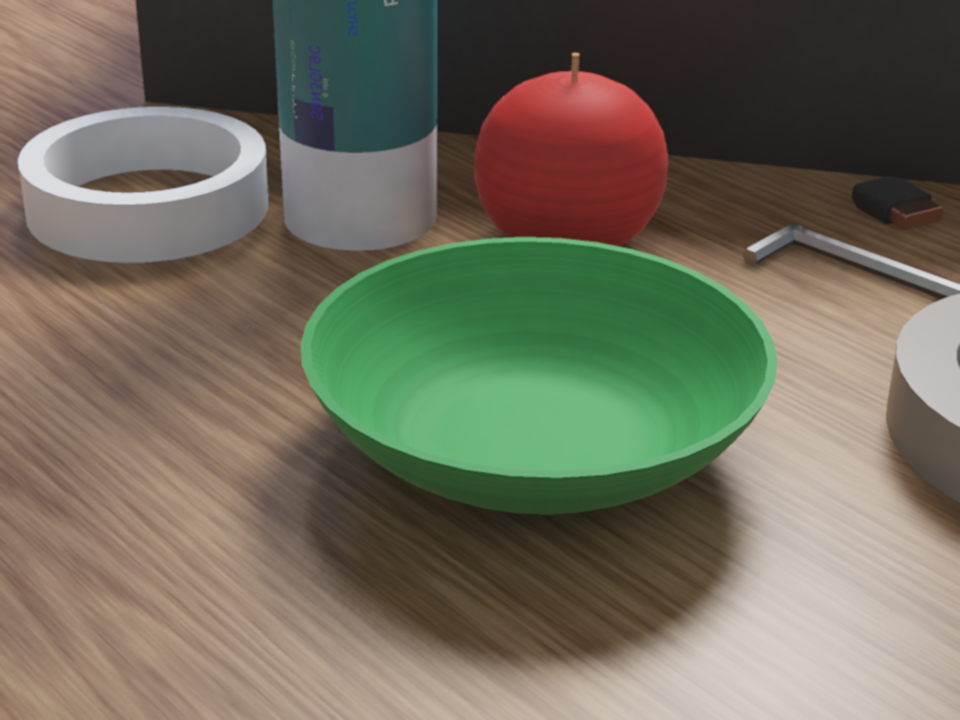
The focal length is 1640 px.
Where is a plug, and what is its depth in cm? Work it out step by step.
Position in the image: (896, 202)
Edges: (852, 190), (941, 214)
Size in pixels = √((941 − 852)² + (214 − 190)²) = 92 px
Actual size ≈ 3.6 cm
Distance from the camera = focal length × actual size ÷ size in pixels = 1640 × 3.6 ÷ 92 = 64.2 cm
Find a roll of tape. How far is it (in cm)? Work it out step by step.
Position in the image: (151, 214)
Edges: (23, 194), (266, 174)
Size in pixels = √((266 − 23)² + (194 − 174)²) = 244 px
Actual size ≈ 9.2 cm
Distance from the camera = focal length × actual size ÷ size in pixels = 1640 × 9.2 ÷ 244 = 61.8 cm
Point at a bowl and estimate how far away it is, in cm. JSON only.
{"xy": [538, 371], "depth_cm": 53.9}
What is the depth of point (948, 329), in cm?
52.6
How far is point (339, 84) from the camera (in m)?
0.588
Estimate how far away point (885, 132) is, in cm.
67.8
